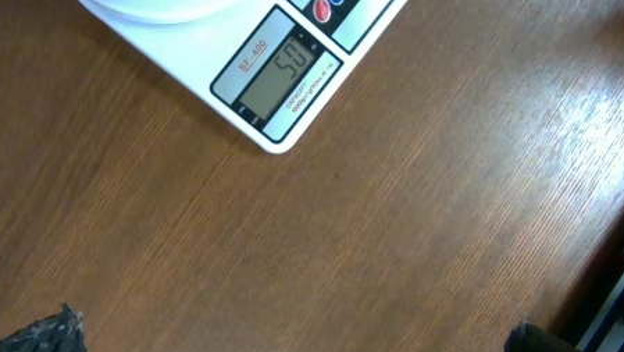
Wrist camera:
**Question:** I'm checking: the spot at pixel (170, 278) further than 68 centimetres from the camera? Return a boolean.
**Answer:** false

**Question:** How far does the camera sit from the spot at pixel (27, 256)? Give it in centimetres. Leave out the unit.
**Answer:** 28.4

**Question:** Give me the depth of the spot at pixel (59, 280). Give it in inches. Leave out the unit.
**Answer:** 11.2

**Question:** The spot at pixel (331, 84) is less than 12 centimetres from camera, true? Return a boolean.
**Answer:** false

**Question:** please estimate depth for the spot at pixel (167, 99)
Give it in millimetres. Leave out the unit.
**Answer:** 294

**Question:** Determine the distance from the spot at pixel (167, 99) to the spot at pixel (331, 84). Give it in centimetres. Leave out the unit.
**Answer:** 10.7

